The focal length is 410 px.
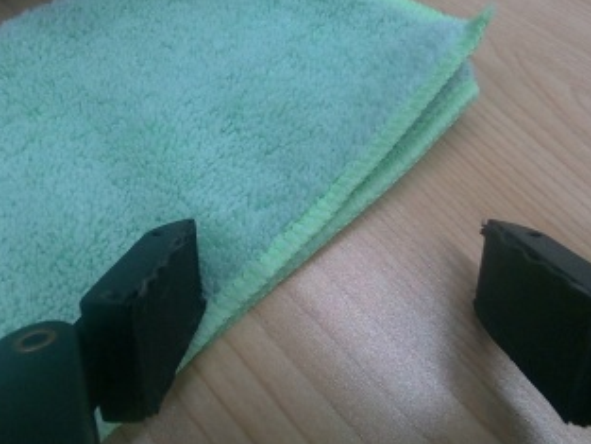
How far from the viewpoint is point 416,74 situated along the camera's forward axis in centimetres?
10.4

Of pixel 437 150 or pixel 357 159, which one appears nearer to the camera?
pixel 357 159

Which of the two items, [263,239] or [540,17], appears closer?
[263,239]

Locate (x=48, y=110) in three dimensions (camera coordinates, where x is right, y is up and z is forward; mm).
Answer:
(-67, 30, 112)

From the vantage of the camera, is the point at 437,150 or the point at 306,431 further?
the point at 437,150

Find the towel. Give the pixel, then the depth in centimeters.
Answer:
(138, 138), 10.6 centimeters

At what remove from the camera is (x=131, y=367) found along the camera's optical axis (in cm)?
6.3

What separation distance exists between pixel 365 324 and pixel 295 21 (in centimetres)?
9.2

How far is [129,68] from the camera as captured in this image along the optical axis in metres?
0.12

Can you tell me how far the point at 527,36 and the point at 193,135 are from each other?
121mm

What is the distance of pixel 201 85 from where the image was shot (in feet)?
0.38

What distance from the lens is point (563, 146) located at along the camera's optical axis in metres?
0.12

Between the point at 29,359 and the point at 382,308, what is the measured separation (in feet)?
0.24

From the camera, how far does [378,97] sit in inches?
4.09

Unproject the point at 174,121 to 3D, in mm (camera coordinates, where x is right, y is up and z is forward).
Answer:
(-31, 26, 108)

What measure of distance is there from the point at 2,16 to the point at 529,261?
0.19 meters

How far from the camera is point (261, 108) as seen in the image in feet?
0.35

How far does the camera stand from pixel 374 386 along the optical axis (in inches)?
3.74
